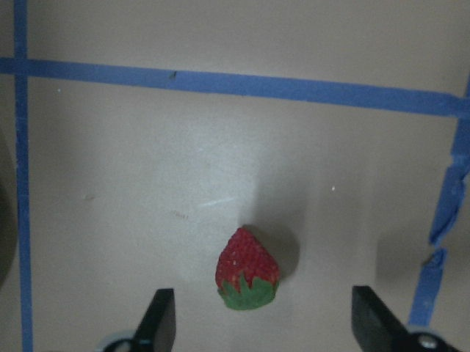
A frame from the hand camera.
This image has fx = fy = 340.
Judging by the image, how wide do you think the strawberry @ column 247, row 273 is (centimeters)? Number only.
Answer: 3.0
